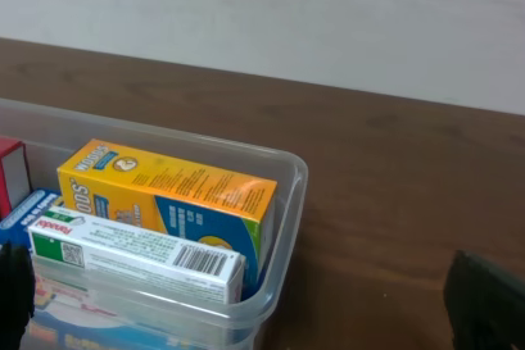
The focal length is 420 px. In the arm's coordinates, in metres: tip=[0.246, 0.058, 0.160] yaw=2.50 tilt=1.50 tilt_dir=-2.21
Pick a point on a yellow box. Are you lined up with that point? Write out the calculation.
Yellow box: at (184, 199)
Where the gripper would land, going straight down: below the picture
Error right in the picture ≈ -0.034 m
Error up in the picture ≈ 0.128 m
Picture right, in the arm's axes = (cos(yaw), sin(yaw)) = (cos(2.50), sin(2.50)) = (-0.801, 0.598)
Picture up, in the arm's axes = (-sin(yaw), cos(yaw)) = (-0.598, -0.801)
Move = error right × picture right + error up × picture up = -0.034 × (-0.801, 0.598) + 0.128 × (-0.598, -0.801) = (-0.049, -0.123) m
Goal = tip + move = (0.246, 0.058) + (-0.049, -0.123) = (0.197, -0.065) m
Distance to move = √((-0.049)² + (-0.123)²) = 0.132 m
Lined up (within 0.02 m)? 0.132 ≥ 0.02, so no
